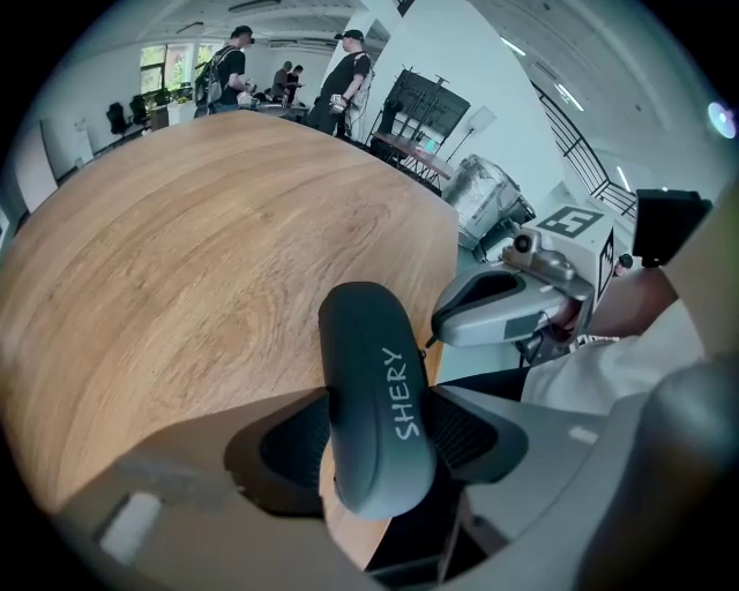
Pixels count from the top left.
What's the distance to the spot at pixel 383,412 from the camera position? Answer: 74 millimetres.
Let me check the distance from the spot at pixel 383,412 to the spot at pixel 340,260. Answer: 157 millimetres.
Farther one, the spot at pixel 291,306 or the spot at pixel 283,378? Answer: The spot at pixel 291,306.
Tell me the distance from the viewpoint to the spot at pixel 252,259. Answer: 144 millimetres.
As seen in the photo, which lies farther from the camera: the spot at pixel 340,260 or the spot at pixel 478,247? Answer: The spot at pixel 478,247.
